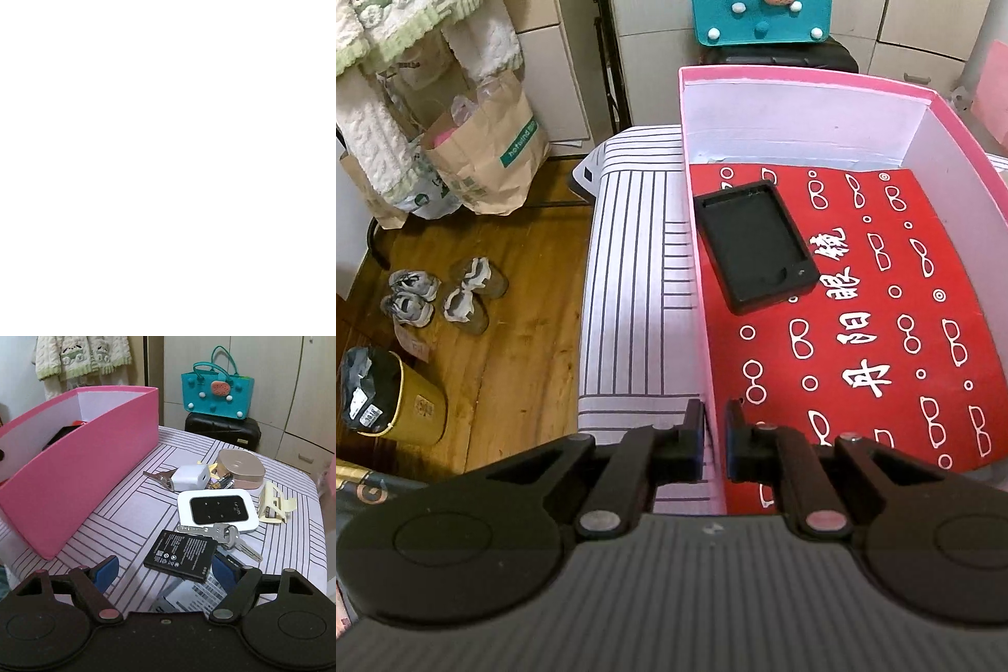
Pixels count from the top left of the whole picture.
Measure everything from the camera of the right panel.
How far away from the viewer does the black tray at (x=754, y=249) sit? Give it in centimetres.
About 25.7 cm.
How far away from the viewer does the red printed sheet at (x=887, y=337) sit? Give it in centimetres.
About 23.0 cm.
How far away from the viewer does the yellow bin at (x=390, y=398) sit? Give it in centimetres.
About 62.3 cm.
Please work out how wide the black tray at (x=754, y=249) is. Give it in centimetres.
It measures about 6.3 cm.
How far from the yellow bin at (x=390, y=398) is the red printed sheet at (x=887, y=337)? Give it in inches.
Somewhere around 36.3 in.
